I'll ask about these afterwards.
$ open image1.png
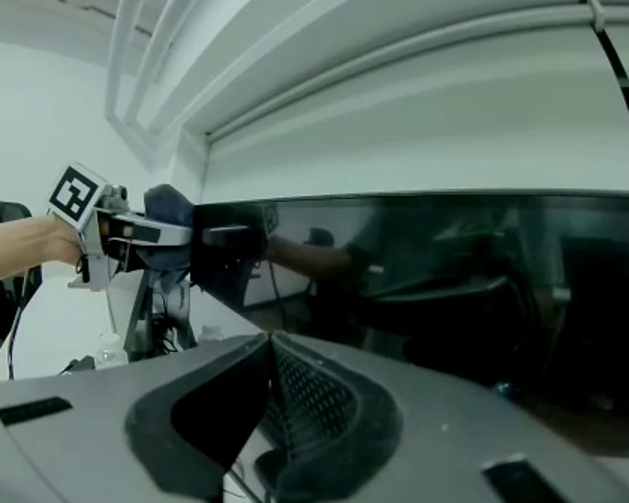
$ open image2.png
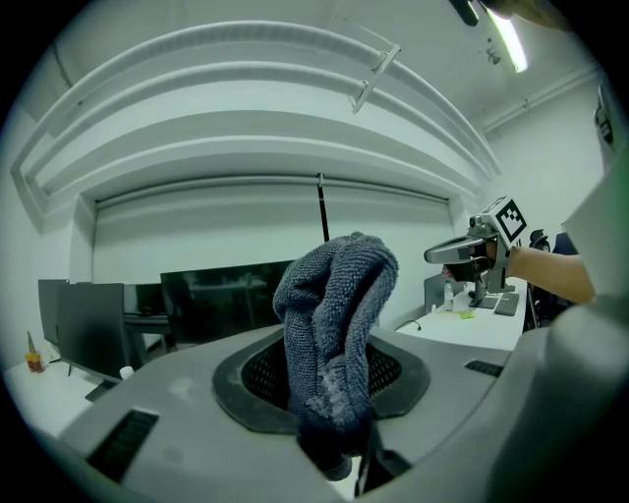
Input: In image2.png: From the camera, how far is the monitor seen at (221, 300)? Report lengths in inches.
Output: 13.7 inches.
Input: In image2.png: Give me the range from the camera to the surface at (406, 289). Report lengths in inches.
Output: 42.6 inches.
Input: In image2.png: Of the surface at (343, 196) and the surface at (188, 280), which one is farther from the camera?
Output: The surface at (343, 196).
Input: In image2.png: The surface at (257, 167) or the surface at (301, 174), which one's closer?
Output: The surface at (257, 167).
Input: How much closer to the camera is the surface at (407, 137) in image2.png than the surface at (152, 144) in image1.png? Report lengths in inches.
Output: 25.8 inches.
